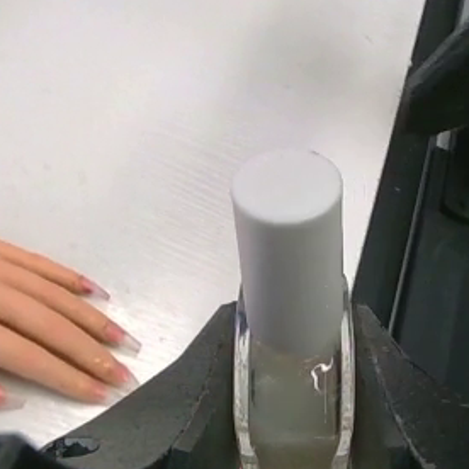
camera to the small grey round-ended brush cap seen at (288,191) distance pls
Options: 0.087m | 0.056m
0.087m

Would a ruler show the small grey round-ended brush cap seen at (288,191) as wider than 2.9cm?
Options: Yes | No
No

